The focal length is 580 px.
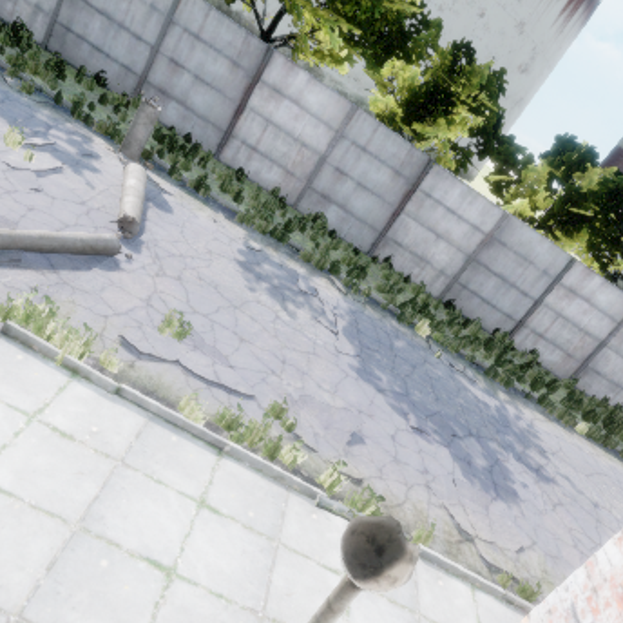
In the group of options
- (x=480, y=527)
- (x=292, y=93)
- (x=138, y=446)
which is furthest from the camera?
(x=292, y=93)

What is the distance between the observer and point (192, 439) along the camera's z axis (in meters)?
7.39

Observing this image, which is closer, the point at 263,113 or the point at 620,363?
the point at 263,113

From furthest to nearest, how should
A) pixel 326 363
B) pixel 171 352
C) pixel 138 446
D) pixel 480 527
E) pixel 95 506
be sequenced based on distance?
1. pixel 326 363
2. pixel 480 527
3. pixel 171 352
4. pixel 138 446
5. pixel 95 506

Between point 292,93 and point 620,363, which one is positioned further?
point 620,363

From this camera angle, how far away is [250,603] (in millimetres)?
5807

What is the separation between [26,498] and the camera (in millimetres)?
5525

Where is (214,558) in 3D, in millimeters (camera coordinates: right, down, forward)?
(-987, 2585, 6042)

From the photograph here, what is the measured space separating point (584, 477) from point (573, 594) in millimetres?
11542

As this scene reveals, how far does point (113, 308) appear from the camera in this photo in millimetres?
8860

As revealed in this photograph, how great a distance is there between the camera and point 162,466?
22.1 feet

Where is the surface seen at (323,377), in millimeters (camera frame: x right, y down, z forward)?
(255, 1231, 10638)

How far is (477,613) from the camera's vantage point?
7482mm

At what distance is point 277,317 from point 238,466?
15.3 feet

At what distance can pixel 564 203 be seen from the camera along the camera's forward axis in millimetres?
20500

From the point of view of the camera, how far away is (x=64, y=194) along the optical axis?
11077 millimetres

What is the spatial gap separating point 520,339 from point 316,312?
400 inches

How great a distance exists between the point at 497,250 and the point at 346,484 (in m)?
12.9

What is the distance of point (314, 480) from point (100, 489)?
2.92 m

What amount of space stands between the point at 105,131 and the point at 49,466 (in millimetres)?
10999

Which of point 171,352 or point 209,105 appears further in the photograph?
point 209,105

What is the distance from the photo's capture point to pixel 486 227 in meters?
18.5

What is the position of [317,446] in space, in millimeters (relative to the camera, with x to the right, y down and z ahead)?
(126, 2054, 8721)
